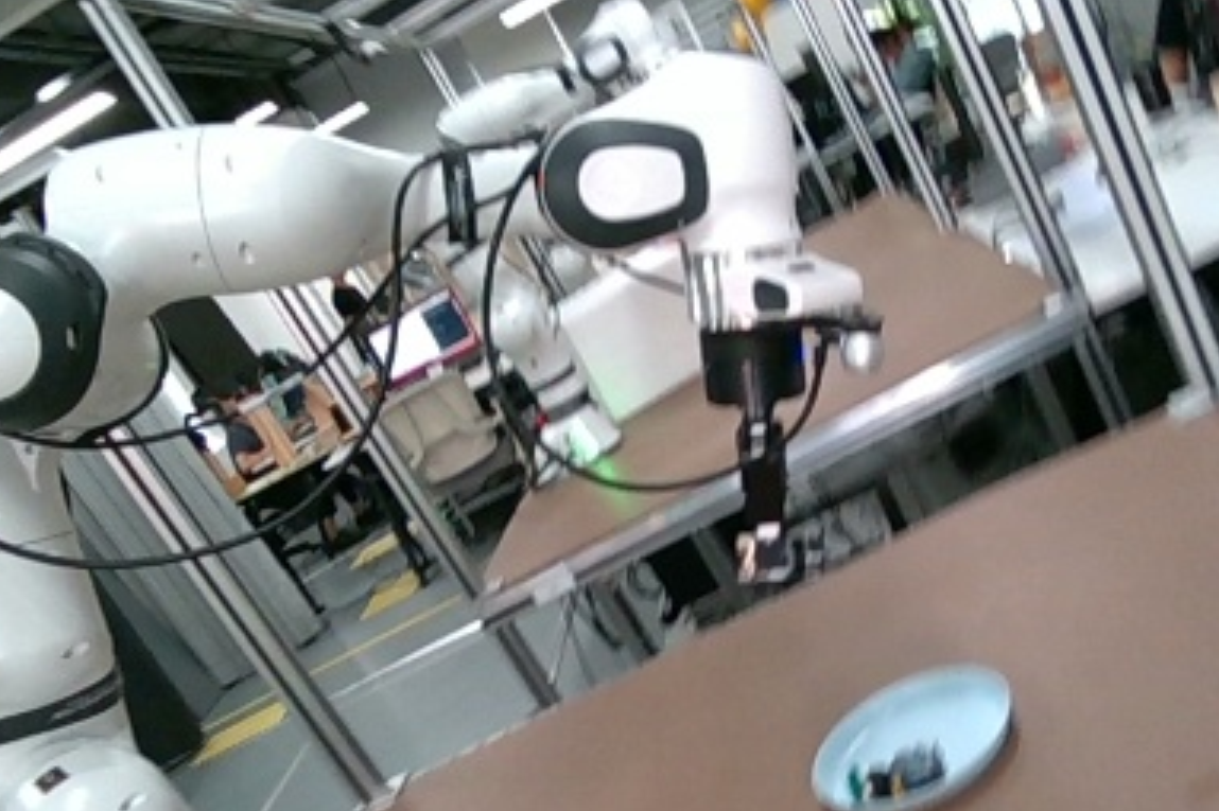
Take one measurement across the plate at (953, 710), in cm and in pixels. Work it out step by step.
Actual size: about 18.6 cm
Edge pixels: (816, 794), (1010, 697)
Size in pixels = sqrt((1010 - 816)^2 + (794 - 697)^2) = 217 px
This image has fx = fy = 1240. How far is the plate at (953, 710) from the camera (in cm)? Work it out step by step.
Depth = focal length * actual size / size in pixels = 1240 * 18.6 / 217 = 106.3 cm
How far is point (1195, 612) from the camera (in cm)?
105.6
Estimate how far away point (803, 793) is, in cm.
110.8
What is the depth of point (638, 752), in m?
1.36
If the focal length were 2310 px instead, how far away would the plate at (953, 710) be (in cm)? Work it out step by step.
Depth = focal length * actual size / size in pixels = 2310 * 18.6 / 217 = 198.0 cm
